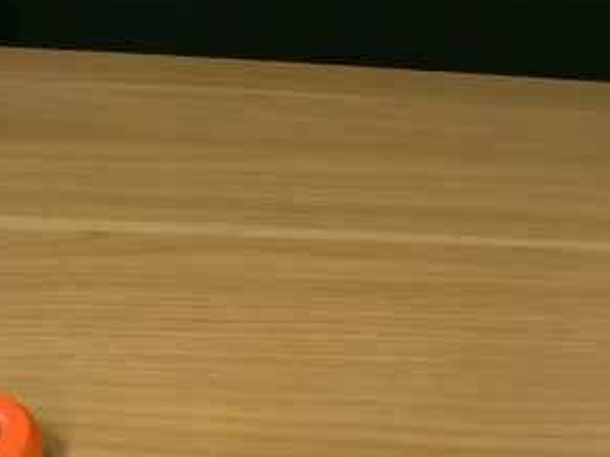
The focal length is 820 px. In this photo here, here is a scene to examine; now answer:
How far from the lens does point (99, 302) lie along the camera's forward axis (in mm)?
354

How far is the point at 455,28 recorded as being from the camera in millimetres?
700

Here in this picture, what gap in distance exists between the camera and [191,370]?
1.066ft

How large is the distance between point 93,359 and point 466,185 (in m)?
0.256

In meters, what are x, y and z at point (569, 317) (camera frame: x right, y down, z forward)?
(0.122, 0.042, 0.388)

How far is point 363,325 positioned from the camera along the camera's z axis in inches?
14.33

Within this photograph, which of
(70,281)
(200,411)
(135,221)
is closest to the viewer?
(200,411)

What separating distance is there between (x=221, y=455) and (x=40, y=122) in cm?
28.4

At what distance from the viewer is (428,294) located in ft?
1.283

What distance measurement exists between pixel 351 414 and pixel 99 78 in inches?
13.30

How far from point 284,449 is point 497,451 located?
3.22 inches

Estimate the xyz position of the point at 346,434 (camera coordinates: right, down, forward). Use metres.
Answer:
(0.016, 0.079, 0.306)

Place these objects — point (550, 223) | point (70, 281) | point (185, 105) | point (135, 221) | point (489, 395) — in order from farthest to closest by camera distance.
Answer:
point (185, 105), point (550, 223), point (135, 221), point (70, 281), point (489, 395)

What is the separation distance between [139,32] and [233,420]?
0.466 metres

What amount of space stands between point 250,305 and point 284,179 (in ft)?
0.394

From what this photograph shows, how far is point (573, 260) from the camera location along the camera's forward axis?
431 millimetres

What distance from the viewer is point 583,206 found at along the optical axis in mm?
484

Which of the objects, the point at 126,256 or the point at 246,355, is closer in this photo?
the point at 246,355

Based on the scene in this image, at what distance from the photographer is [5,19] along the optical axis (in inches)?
26.78

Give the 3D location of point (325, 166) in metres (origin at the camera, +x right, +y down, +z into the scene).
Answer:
(0.011, -0.035, 0.486)

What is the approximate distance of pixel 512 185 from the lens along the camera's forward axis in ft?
1.623

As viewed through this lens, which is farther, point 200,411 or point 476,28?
point 476,28

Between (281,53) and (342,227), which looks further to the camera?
(281,53)
